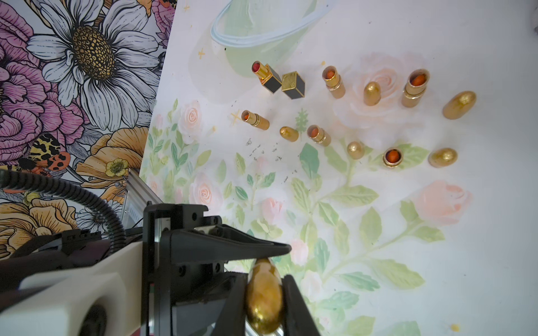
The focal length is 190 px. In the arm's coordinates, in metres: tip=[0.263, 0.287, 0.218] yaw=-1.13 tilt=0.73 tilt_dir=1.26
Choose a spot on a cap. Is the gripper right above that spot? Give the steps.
Cap: pixel (263, 299)
Spot straight below the gripper: (265, 283)
Error right in the picture ~ 0.006 m
Error up in the picture ~ 0.001 m
Picture right, in the arm's axes = (cos(yaw), sin(yaw)) = (cos(-1.13), sin(-1.13)) = (0.427, -0.904)
Picture up, in the arm's axes = (-sin(yaw), cos(yaw)) = (0.904, 0.427)
Move = error right * picture right + error up * picture up = 0.006 * (0.427, -0.904) + 0.001 * (0.904, 0.427) = (0.003, -0.005) m
Goal = tip + move = (0.263, 0.287) + (0.003, -0.005) = (0.266, 0.282) m
Distance to move = sqrt(0.003**2 + (-0.005)**2) = 0.006 m
Lined up (within 0.02 m)? 0.006 < 0.02, so yes
